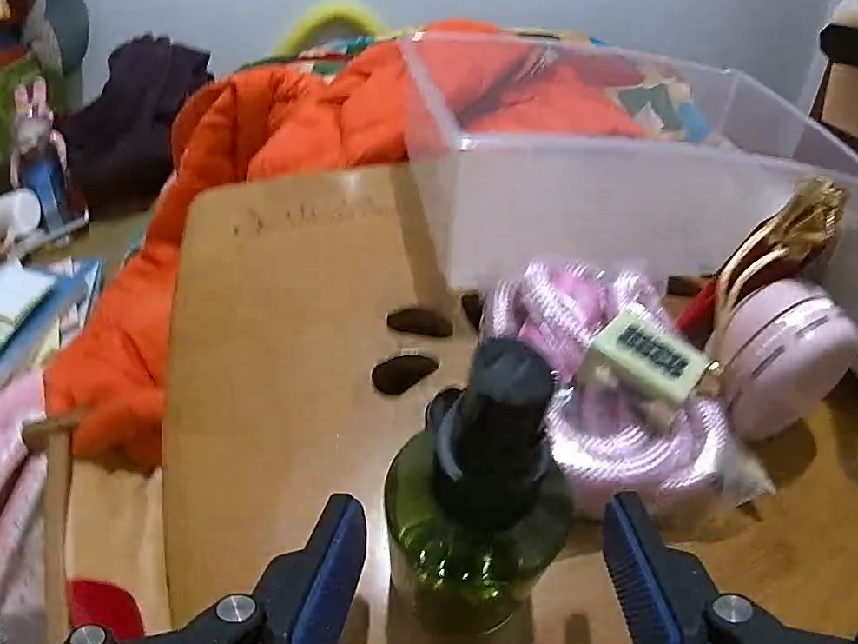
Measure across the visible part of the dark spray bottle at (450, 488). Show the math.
True size ≈ 3.7 cm
Endpoints: (385, 494), (563, 479)
Size in the image = √((563 − 385)² + (494 − 479)²) = 179 px
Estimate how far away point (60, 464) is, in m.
0.27
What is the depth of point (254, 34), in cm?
134.8
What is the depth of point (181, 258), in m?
0.22
